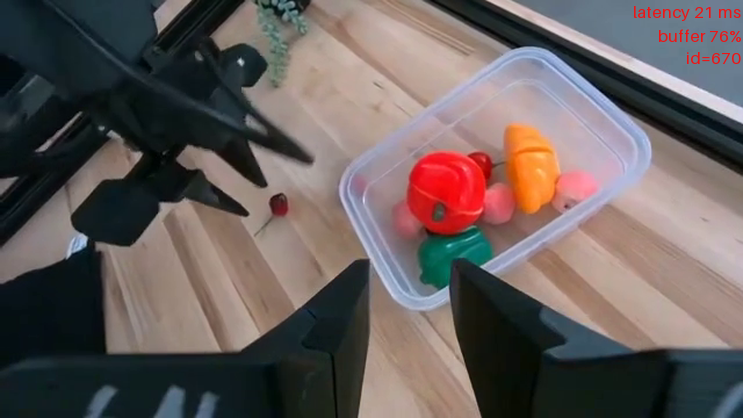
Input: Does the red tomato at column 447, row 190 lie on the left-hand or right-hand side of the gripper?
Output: right
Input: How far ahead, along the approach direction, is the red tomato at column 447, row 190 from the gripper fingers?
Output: 15.3cm
